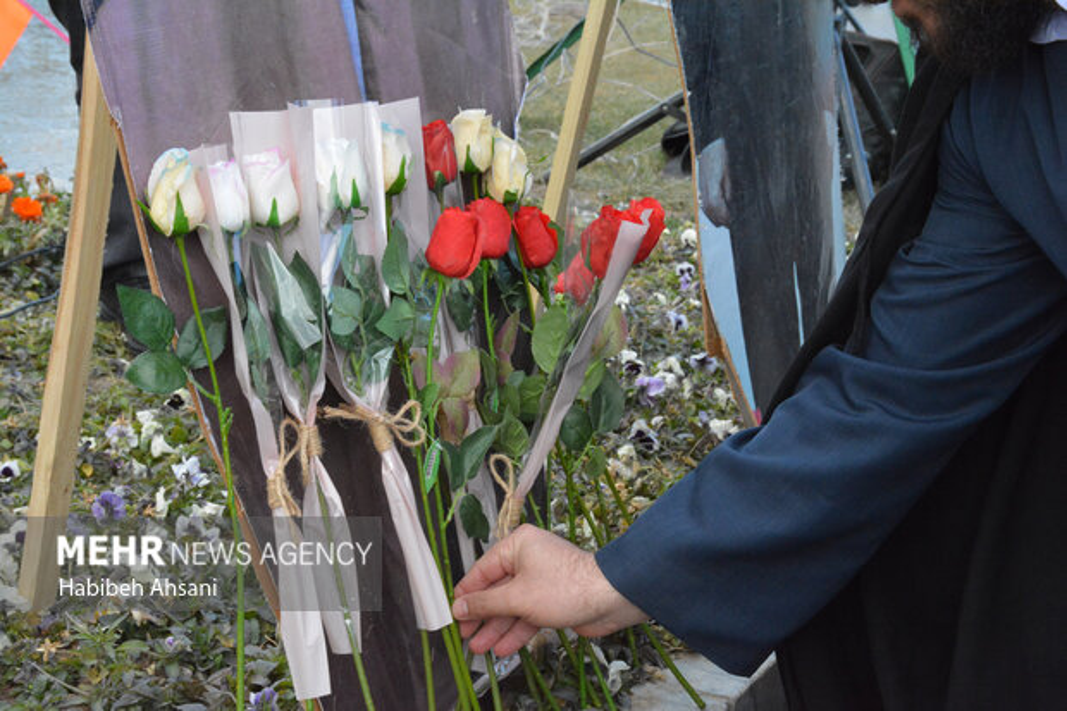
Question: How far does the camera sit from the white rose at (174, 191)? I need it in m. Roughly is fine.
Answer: Around 1.36 meters.

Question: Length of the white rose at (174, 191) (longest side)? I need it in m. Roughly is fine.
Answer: Maybe 0.07 meters.

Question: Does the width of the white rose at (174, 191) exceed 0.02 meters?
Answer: yes

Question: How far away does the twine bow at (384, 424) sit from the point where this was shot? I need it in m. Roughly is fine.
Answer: It's roughly 1.47 meters from the lens.

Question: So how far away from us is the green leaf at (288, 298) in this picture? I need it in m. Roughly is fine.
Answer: Somewhere near 1.40 meters.

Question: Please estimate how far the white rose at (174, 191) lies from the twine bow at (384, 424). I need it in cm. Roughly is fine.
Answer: Somewhere around 27 centimeters.

